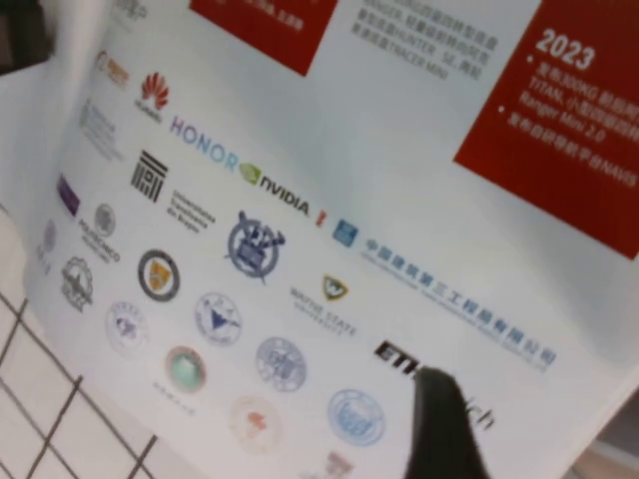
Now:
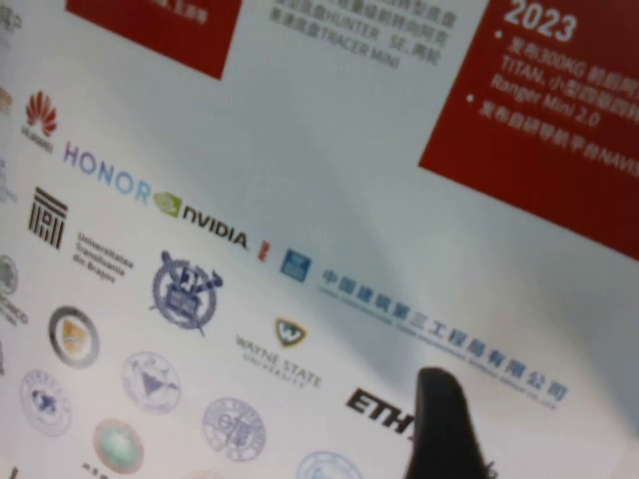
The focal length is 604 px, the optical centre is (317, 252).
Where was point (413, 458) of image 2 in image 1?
on the gripper
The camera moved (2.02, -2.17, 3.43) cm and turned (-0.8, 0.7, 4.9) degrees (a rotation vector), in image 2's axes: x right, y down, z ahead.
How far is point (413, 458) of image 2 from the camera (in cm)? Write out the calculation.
Match in image 1: it moves with the camera, so can't triangulate
Depth: about 8.6 cm
